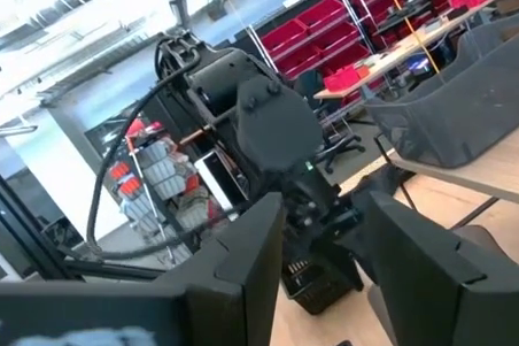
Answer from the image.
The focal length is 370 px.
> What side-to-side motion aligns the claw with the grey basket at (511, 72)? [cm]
20.6 to the right
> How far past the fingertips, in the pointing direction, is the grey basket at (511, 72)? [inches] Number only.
10.4
